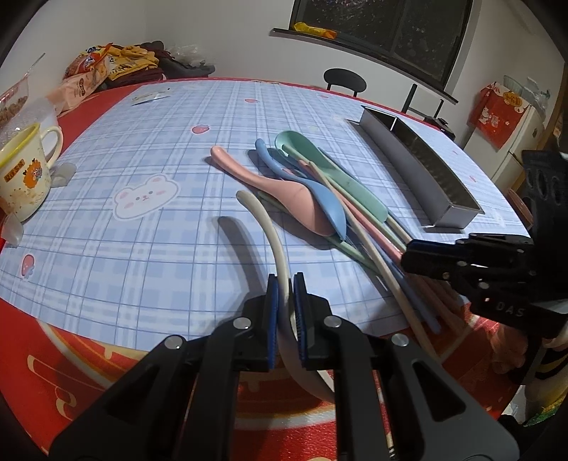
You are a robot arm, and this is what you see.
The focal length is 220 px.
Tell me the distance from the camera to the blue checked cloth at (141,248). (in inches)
5.4
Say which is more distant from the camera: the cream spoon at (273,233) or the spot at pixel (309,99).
spot at pixel (309,99)
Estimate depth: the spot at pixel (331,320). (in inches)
3.1
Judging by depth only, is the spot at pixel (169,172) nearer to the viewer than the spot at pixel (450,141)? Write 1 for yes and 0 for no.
1
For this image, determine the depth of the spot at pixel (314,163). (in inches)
8.8
